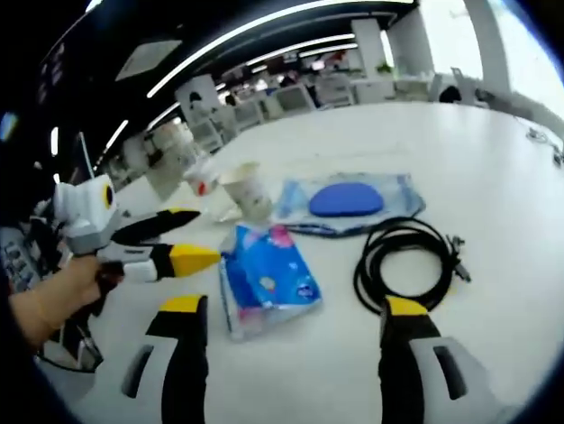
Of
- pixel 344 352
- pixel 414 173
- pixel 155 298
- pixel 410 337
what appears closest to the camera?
pixel 410 337

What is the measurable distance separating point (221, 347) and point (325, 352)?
11.0 cm

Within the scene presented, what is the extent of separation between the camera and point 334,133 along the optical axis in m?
0.531

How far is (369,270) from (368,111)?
72.8cm

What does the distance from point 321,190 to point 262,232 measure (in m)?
0.114

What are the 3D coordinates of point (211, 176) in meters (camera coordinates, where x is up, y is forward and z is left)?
(0.060, 0.304, 0.120)

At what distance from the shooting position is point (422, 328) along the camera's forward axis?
2.27 inches

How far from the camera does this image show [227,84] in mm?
2890

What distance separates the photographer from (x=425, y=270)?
0.151 metres

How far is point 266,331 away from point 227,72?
12.532ft

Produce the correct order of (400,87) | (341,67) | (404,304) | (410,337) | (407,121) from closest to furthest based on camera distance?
(410,337) → (404,304) → (407,121) → (400,87) → (341,67)

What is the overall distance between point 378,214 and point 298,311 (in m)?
0.159

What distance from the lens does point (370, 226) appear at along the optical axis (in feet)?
0.711

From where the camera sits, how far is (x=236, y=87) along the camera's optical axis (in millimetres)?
2897

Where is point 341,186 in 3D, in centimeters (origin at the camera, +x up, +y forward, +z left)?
(4.0, 28.8, -9.4)

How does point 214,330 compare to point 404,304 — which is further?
point 214,330

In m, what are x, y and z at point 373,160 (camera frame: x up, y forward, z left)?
(0.106, 0.347, -0.184)

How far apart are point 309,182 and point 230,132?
9.360 ft

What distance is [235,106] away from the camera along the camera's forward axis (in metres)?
2.522

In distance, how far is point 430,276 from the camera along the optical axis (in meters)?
0.143

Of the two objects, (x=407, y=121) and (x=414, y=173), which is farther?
(x=407, y=121)

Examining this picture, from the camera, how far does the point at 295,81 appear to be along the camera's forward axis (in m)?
1.941

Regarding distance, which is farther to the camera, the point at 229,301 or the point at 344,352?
the point at 229,301
